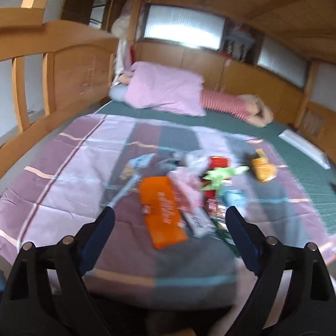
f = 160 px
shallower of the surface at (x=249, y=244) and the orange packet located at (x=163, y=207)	The surface at (x=249, y=244).
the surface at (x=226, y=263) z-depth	24.6 cm.
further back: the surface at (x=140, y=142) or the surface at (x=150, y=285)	The surface at (x=140, y=142).
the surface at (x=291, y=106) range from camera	130.8 cm.
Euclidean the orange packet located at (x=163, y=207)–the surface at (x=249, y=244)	23.4 cm.
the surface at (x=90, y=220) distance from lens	27.6 cm.
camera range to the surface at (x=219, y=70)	121.5 cm.
